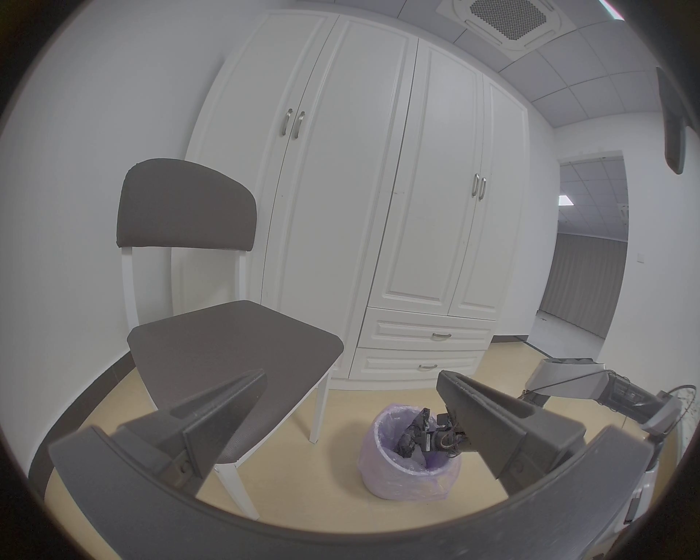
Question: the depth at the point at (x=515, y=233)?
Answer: 772 millimetres.

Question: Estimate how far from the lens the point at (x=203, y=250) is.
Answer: 575 millimetres.

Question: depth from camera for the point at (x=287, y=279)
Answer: 659 millimetres.

